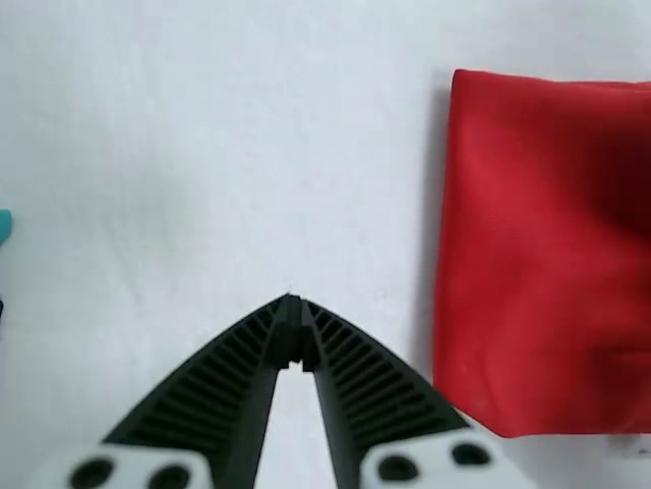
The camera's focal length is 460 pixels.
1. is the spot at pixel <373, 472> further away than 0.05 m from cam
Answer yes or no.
yes
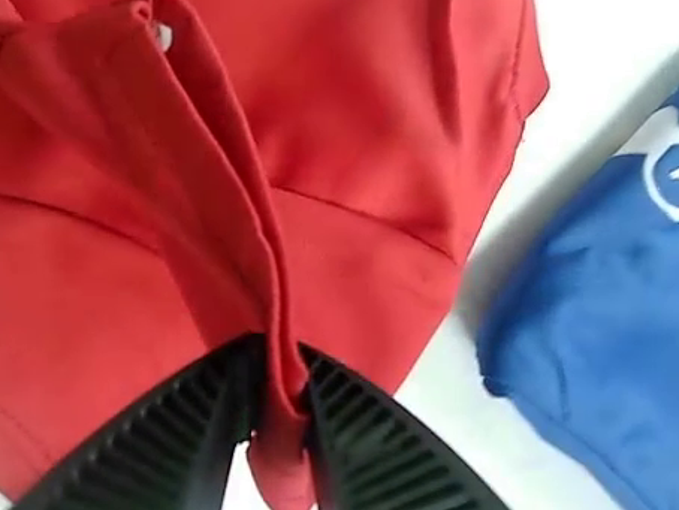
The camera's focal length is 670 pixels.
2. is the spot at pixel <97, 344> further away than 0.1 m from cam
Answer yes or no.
yes
